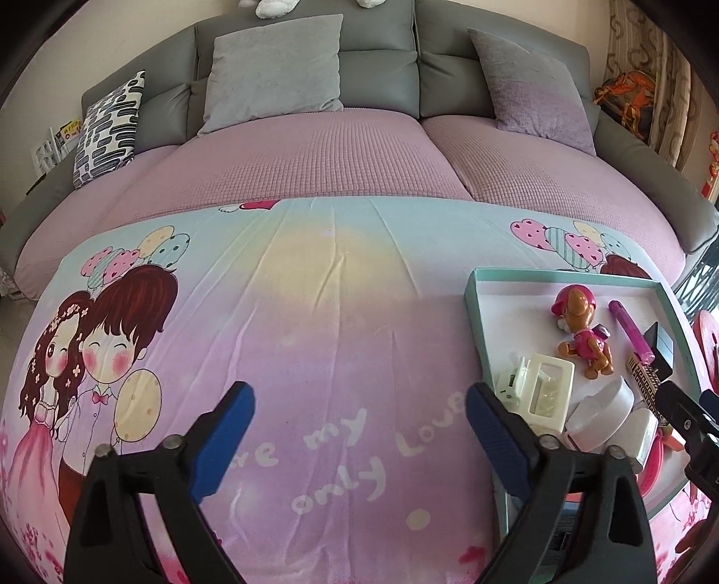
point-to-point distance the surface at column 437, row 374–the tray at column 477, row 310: 52 mm
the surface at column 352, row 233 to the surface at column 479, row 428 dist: 216 mm
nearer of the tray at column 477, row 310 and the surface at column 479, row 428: the surface at column 479, row 428
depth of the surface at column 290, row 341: 198 mm
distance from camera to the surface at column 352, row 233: 264 mm
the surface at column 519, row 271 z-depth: 193 mm
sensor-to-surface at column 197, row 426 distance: 76 mm
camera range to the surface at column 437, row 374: 181 mm
